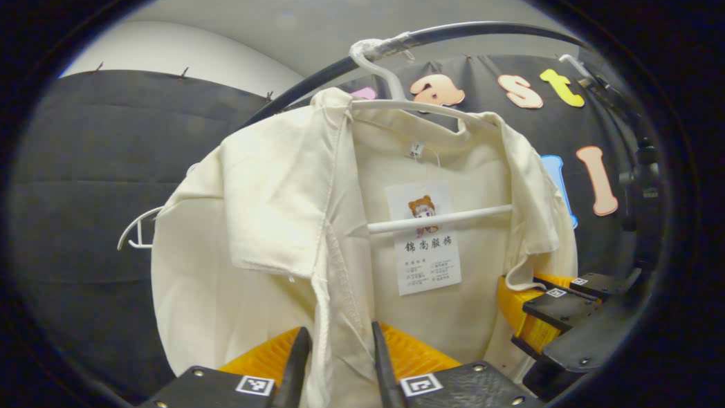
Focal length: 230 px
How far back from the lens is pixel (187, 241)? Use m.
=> approximately 0.113 meters
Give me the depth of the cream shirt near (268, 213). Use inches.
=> approximately 3.8 inches
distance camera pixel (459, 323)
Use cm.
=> approximately 13.3 centimeters
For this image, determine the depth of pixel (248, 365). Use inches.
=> approximately 2.6 inches
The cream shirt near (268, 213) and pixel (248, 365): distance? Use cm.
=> approximately 8.8 centimeters
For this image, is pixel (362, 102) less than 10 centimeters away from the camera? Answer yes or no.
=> no
